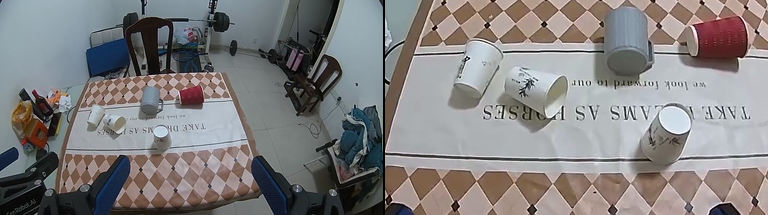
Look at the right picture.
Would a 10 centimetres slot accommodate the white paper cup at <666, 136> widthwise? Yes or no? yes
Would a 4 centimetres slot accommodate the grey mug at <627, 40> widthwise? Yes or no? no
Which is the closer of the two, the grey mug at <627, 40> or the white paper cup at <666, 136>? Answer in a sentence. Measured from the camera, the closer of the grey mug at <627, 40> and the white paper cup at <666, 136> is the white paper cup.
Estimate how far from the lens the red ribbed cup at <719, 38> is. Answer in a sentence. The distance from the camera to the red ribbed cup at <719, 38> is 61.8 centimetres.
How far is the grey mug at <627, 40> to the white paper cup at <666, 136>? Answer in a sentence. Measured in 3D, the distance from the grey mug at <627, 40> to the white paper cup at <666, 136> is 19.3 centimetres.
